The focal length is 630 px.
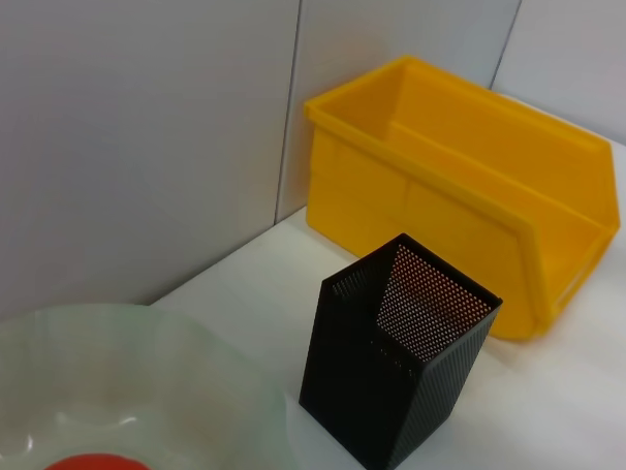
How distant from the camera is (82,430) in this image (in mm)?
363

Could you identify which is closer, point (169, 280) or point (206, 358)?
point (206, 358)

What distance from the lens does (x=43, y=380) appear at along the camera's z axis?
358mm

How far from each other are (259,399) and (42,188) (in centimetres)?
16.3

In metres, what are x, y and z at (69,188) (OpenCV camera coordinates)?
(-0.133, -0.026, 0.346)

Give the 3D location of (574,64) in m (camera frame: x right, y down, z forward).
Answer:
(0.306, -0.200, 0.745)

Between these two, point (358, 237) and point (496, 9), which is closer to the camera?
point (358, 237)

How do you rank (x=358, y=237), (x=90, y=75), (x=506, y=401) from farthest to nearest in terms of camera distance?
(x=358, y=237), (x=506, y=401), (x=90, y=75)

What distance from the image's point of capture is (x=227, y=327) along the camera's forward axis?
437 millimetres

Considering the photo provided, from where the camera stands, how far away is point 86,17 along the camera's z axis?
0.310 meters

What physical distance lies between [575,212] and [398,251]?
8.06 inches

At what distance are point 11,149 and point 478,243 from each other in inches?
11.24

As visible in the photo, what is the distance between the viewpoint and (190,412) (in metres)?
0.365

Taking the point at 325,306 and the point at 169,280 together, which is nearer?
the point at 325,306

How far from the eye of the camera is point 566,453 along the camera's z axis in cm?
39.7

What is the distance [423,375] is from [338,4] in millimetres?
272

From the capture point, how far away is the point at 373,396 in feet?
1.120

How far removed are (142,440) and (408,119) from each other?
35.2 cm

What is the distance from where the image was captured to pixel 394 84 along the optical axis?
0.544 meters

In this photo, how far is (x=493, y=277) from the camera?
43.0cm

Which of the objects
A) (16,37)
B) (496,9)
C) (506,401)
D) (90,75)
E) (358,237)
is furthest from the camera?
(496,9)

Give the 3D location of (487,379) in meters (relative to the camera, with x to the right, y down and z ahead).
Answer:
(0.119, 0.099, 0.433)

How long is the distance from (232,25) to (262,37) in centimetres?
2.9
